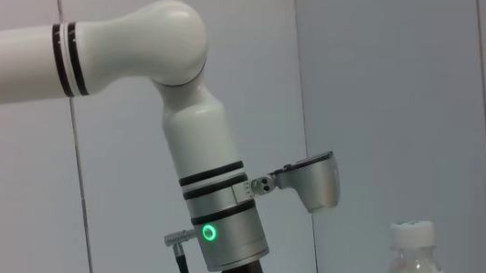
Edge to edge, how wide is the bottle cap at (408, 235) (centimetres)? around 2.0 centimetres
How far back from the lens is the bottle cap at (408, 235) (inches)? around 16.3 inches
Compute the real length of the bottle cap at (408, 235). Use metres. around 0.030 metres
